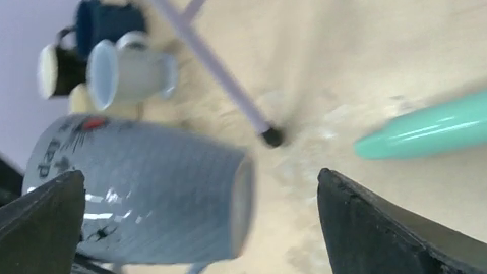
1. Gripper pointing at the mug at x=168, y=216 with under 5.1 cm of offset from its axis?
yes
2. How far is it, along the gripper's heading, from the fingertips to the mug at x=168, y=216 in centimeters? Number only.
1.1
